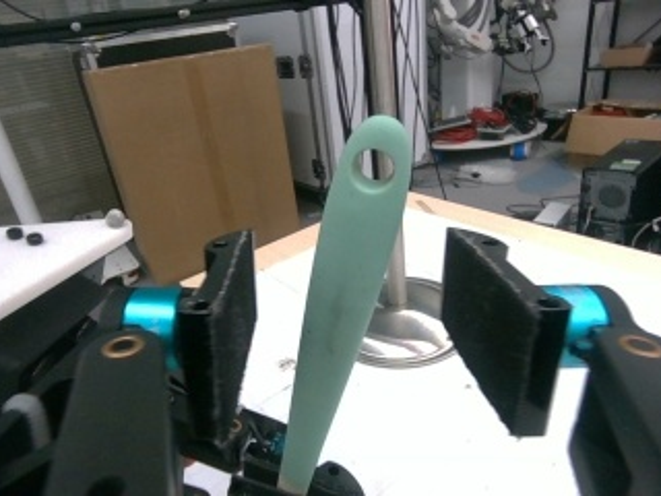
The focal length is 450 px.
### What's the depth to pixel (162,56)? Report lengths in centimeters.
Roughly 162.5 centimeters from the viewpoint.

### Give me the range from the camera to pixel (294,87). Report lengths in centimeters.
It's roughly 219.4 centimeters from the lens.

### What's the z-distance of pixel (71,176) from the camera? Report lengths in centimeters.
Looks like 224.8 centimeters.

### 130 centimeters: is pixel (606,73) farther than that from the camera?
Yep.

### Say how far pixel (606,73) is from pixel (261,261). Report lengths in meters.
It's about 3.287 meters.

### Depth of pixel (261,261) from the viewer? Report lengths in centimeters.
61.3 centimeters from the camera.

